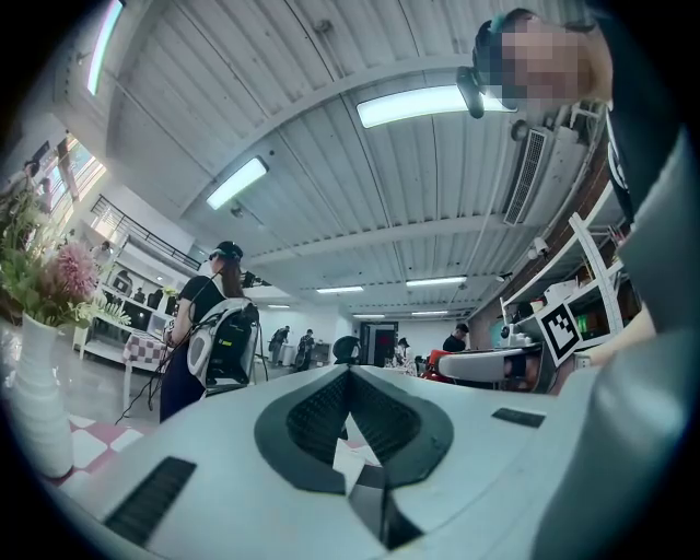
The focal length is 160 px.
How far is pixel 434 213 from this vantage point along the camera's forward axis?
2.17 m

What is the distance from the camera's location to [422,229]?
2286mm

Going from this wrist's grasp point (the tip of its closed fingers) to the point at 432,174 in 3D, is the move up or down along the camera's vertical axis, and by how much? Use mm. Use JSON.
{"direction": "up", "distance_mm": 1283}

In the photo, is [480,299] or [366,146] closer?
[366,146]

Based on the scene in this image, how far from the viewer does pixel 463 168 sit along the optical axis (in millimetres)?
1480

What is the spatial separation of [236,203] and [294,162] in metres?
1.26

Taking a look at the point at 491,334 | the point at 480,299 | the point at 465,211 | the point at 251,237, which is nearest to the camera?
the point at 465,211

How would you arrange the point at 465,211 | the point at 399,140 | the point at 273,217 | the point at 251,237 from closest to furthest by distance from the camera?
1. the point at 399,140
2. the point at 465,211
3. the point at 273,217
4. the point at 251,237

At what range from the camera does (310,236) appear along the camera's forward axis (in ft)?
9.71

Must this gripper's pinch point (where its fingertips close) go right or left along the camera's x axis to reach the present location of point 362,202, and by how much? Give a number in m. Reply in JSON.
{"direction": "right", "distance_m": 0.158}

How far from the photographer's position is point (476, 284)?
3.83 meters

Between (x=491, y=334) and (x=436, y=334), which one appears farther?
(x=436, y=334)

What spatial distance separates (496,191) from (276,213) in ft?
10.08

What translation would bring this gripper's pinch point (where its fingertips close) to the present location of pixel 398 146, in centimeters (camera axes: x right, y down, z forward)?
(49.1, -143.4, 130.1)

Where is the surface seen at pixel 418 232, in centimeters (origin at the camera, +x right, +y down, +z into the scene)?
(100.1, -68.5, 229.8)

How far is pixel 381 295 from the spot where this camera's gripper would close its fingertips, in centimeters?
465.1

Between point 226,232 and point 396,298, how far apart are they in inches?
181.50

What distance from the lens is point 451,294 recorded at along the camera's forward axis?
4.29m

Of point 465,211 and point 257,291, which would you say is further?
point 257,291

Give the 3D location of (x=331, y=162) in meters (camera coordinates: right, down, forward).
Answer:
(-0.215, -1.339, 1.667)

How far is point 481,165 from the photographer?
1.38 m

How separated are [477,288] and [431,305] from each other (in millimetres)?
1430

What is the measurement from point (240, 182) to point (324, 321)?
13.234 ft

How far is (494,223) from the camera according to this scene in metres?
1.89

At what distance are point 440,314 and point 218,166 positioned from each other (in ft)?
19.70

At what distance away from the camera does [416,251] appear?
9.854ft

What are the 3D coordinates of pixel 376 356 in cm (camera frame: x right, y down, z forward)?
(96.8, 287.3, 575.4)
